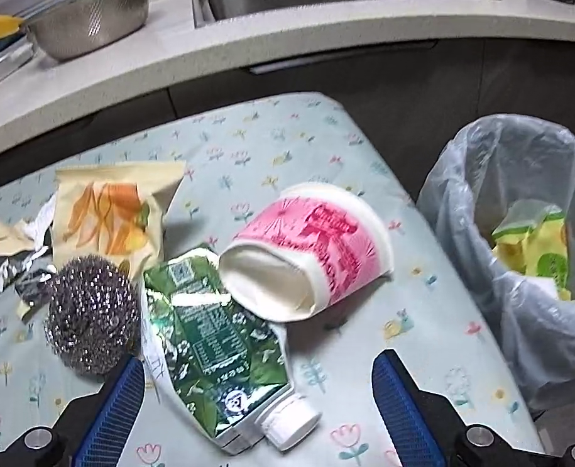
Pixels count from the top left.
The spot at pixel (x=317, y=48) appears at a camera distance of 48 cm.
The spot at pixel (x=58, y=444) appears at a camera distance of 6 cm.
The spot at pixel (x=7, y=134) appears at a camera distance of 44 cm.
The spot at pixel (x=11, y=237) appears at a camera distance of 30 cm.
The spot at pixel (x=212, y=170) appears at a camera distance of 36 cm.
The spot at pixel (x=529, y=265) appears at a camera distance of 38 cm.
